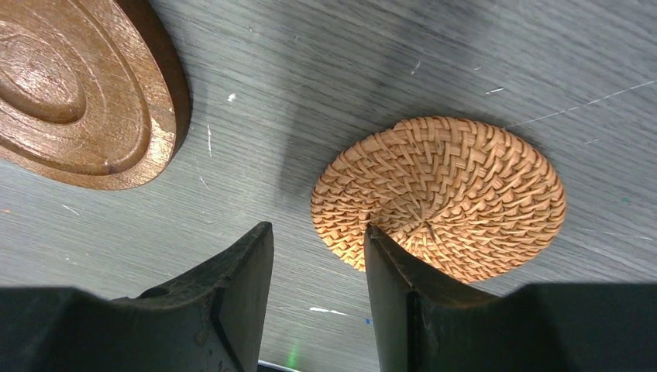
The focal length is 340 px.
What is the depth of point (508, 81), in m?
0.099
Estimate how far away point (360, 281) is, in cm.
19.6
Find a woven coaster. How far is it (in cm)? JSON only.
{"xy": [441, 180], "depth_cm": 12.2}
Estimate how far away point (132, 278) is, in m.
0.242
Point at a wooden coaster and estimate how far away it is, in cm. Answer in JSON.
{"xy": [97, 108], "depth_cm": 11.9}
